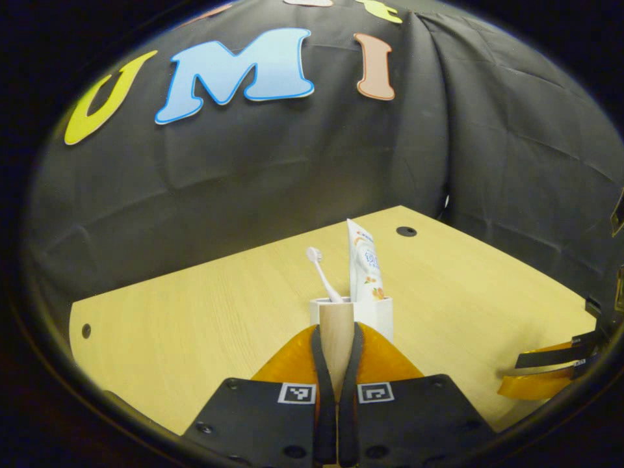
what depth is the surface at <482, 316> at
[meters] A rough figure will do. 0.24 meters
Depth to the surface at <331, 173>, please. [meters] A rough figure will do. 0.59 meters
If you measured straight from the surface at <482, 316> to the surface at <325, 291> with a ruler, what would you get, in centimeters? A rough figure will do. 30 centimeters
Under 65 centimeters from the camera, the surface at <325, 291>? Yep
